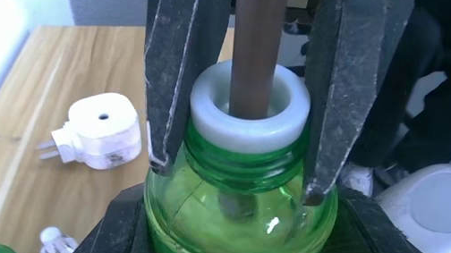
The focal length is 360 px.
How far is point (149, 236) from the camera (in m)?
0.076
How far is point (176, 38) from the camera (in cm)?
6.4
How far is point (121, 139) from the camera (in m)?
0.290
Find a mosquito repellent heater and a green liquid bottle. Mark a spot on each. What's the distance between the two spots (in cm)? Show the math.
Mosquito repellent heater: pixel (98, 130), depth ≈ 28.3 cm
Green liquid bottle: pixel (240, 235), depth ≈ 6.6 cm
Offset in the image plane ≈ 9.9 cm
Depth offset = 28.3 − 6.6 = 21.7 cm
Total distance = √(offset in the image plane² + depth offset²) = √(9.9² + 21.7²) = 23.9 cm
